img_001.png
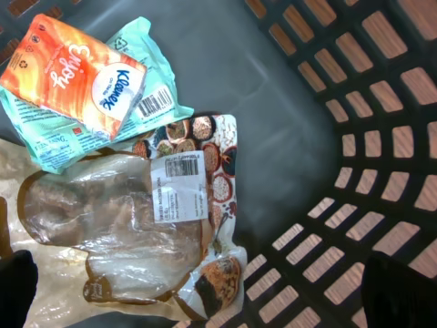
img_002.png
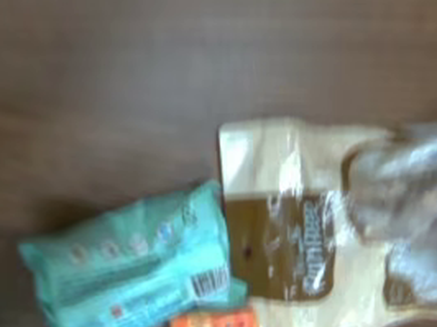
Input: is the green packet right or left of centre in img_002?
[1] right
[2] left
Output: [2]
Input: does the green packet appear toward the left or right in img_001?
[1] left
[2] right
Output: [1]
